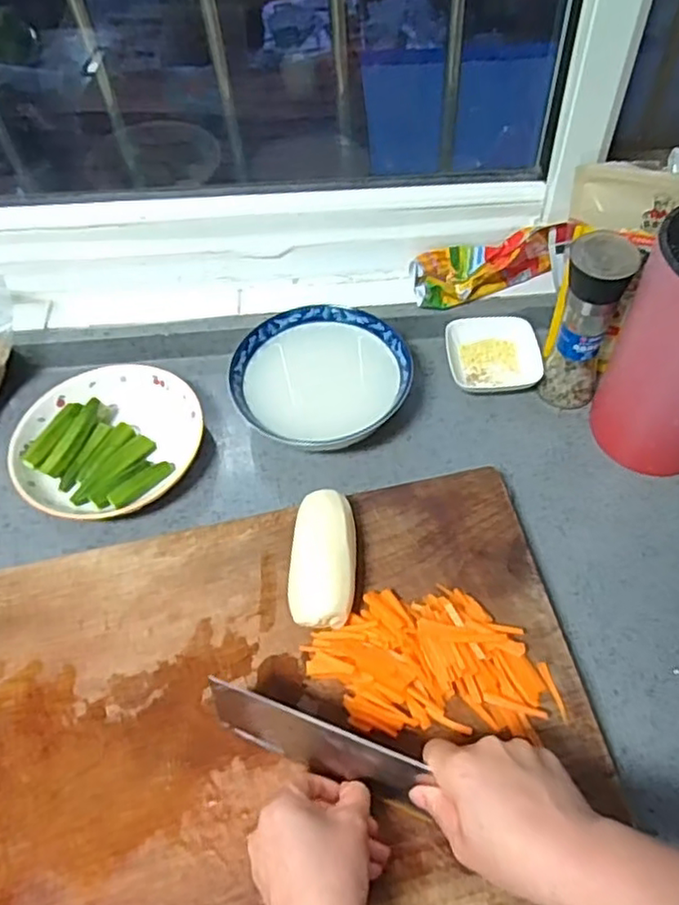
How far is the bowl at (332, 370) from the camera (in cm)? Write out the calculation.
Endpoints: (227, 378), (413, 378)
Actual size ≈ 19.3 cm
Apparent size = 413 - 227 = 186 px
Focal length ≈ 640 px
Depth = focal length × actual size / apparent size = 640 × 19.3 / 186 = 66.4 cm
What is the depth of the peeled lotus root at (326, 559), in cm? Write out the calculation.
Endpoints: (326, 489), (319, 628)
Actual size ≈ 11.5 cm
Apparent size = √((326 - 319)² + (628 - 489)²) = 139 px
Depth = focal length × actual size / apparent size = 640 × 11.5 / 139 = 52.9 cm
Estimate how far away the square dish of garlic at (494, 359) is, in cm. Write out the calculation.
Endpoints: (446, 354), (542, 355)
Actual size ≈ 10.6 cm
Apparent size = √((542 - 446)² + (355 - 354)²) = 96 px
Depth = focal length × actual size / apparent size = 640 × 10.6 / 96 = 70.7 cm
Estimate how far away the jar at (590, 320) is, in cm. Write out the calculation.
Endpoints: (614, 232), (550, 404)
Actual size ≈ 18.0 cm
Apparent size = √((614 - 550)² + (404 - 232)²) = 184 px
Depth = focal length × actual size / apparent size = 640 × 18.0 / 184 = 62.6 cm
